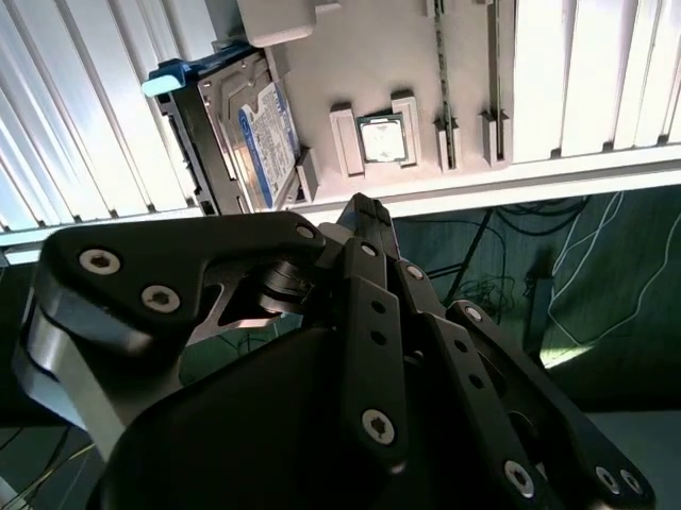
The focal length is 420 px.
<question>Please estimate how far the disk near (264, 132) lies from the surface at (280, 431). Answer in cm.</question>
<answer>21.7 centimeters</answer>
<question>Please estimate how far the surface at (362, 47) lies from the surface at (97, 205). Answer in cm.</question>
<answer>27.9 centimeters</answer>
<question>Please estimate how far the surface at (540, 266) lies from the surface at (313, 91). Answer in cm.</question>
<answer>125.4 centimeters</answer>
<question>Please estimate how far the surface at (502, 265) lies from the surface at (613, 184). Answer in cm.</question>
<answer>106.8 centimeters</answer>
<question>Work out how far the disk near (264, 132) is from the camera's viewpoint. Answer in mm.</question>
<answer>254 millimeters</answer>
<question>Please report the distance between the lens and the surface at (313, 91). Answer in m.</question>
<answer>0.317 meters</answer>
